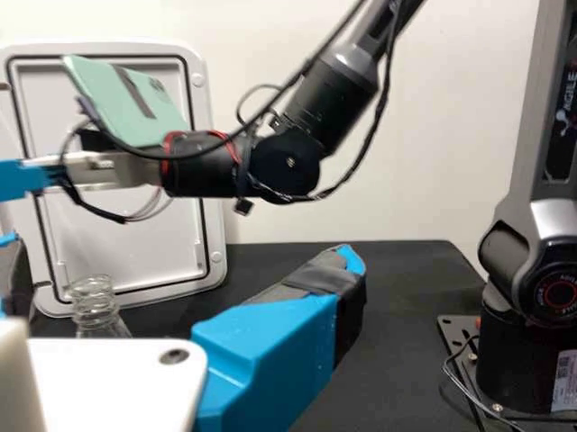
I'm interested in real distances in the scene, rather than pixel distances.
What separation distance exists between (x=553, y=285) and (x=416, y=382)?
0.561ft

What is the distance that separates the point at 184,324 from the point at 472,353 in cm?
34.7

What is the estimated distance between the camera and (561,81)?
0.281m

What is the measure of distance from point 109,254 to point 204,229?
0.437ft

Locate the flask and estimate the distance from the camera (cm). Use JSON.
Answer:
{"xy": [95, 305], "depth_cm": 35.8}

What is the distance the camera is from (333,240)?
79.0 cm

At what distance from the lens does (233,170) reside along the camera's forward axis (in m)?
0.317

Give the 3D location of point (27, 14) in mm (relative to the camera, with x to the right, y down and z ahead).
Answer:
(-434, -340, 685)

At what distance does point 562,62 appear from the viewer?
27.7 cm

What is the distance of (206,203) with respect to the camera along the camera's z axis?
0.591 m

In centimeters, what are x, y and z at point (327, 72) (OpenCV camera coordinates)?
(3.0, -10.5, 29.2)

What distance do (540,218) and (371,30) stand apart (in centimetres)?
18.3

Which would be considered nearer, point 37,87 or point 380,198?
point 37,87

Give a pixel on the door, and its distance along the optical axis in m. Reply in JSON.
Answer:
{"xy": [135, 243], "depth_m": 0.578}

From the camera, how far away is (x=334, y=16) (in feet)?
2.213

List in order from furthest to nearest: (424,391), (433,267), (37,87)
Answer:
(433,267) → (37,87) → (424,391)

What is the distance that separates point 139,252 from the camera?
0.583 meters

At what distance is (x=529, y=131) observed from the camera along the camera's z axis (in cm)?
30.6

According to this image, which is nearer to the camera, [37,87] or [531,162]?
[531,162]
